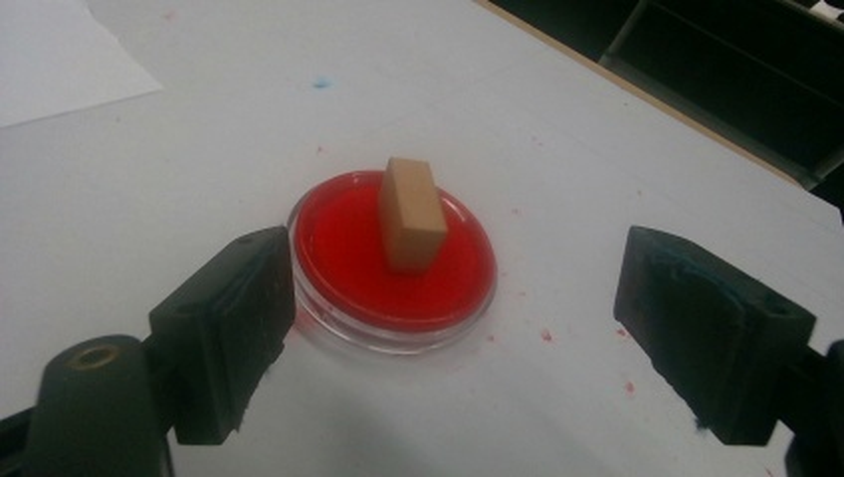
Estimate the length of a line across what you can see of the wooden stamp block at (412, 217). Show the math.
Actual size ≈ 4.0 cm
Edges: (404, 160), (420, 272)
Apparent size = √((420 − 404)² + (272 − 160)²) = 113 px
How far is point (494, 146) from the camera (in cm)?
25.7
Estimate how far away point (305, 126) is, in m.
0.21
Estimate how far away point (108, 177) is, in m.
0.16
